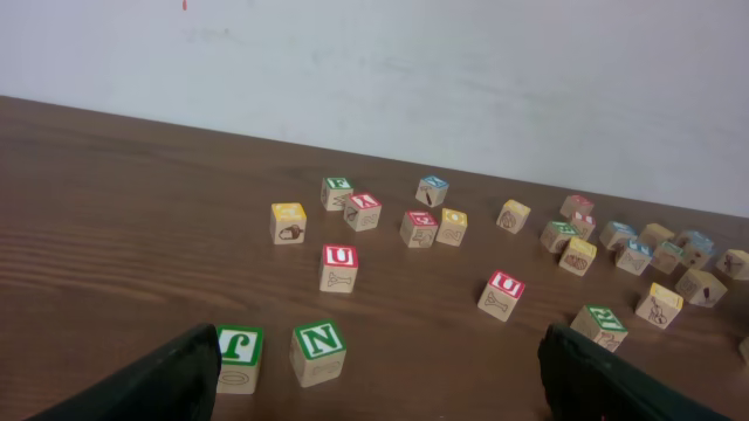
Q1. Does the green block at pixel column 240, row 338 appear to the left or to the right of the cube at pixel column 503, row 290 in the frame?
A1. left

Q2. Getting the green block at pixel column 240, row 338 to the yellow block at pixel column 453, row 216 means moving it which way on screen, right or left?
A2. right

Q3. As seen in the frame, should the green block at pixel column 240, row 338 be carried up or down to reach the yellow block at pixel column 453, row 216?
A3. up

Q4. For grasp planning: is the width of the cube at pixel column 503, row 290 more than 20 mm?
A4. yes

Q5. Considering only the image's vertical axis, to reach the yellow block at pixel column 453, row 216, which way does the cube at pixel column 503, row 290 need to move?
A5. up

